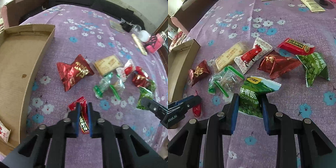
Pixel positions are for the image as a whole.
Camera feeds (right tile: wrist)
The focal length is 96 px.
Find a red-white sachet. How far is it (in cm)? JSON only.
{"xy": [252, 56], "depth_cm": 17.0}
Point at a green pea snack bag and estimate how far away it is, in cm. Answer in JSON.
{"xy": [252, 98], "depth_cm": 10.8}
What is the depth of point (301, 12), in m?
0.20
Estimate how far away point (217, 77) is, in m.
0.18
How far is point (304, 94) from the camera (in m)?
0.12
